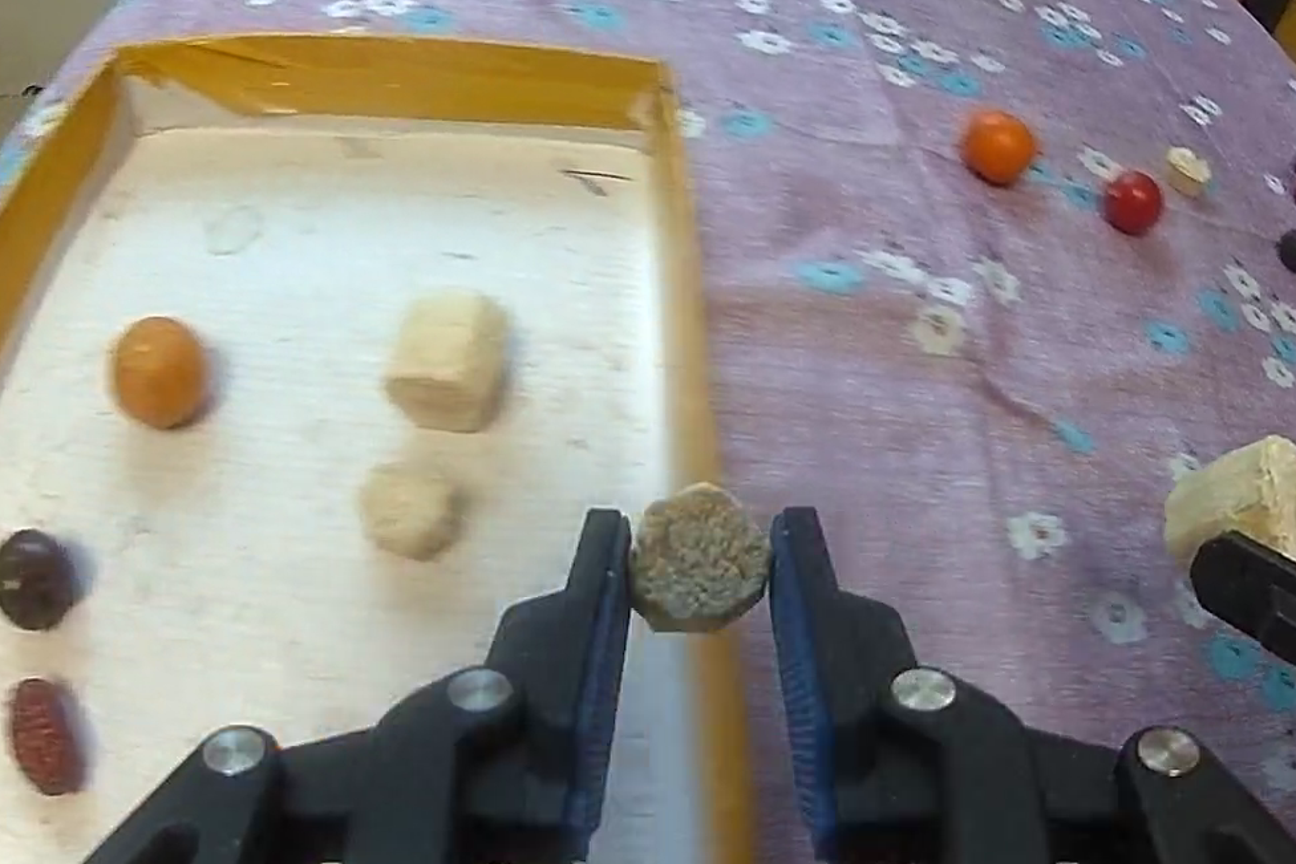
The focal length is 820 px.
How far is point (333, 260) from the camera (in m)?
0.257
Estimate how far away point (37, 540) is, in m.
0.158
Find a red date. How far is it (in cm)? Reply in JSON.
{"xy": [48, 733], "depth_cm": 13.1}
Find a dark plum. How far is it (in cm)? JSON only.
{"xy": [35, 576], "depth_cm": 15.1}
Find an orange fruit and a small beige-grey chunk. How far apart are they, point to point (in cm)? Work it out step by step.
Orange fruit: at (158, 370), depth ≈ 19.2 cm
Small beige-grey chunk: at (703, 567), depth ≈ 11.4 cm
Gap across the image ≈ 15.2 cm
Depth gap = 19.2 - 11.4 = 7.8 cm
Distance = sqrt(gap across the image^2 + depth gap^2) = sqrt(15.2^2 + 7.8^2) = 17.1 cm
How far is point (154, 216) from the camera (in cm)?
25.3
